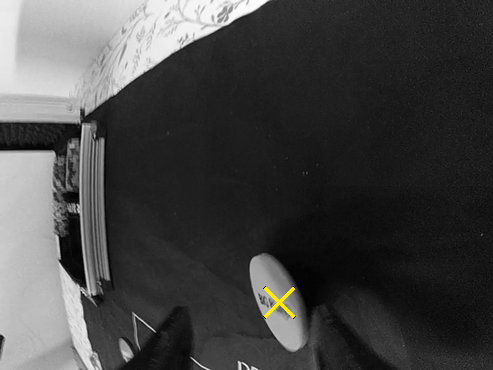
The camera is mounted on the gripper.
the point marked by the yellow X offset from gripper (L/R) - Right 1.3 centimeters.
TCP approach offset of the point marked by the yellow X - 1.2 centimeters.
